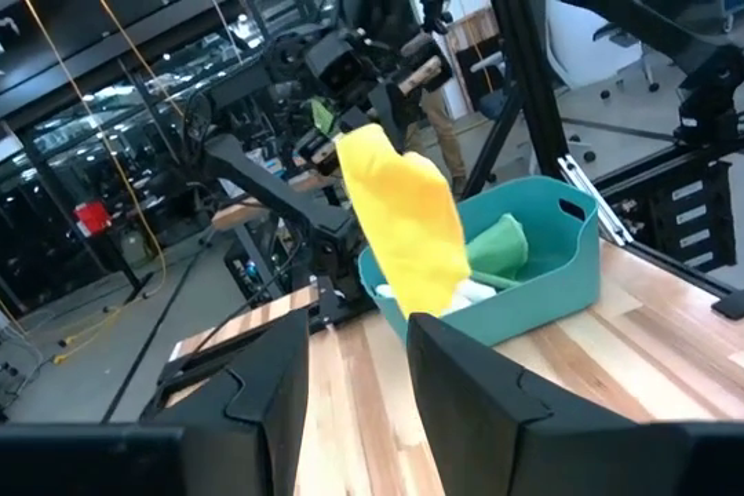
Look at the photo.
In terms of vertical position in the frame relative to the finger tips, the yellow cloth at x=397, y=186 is further up.
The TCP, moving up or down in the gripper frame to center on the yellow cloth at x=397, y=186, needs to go 3.0 cm down.
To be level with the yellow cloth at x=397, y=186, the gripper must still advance 32.0 cm.
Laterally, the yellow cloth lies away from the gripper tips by 5.9 cm right.
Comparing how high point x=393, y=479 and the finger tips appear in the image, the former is lower.
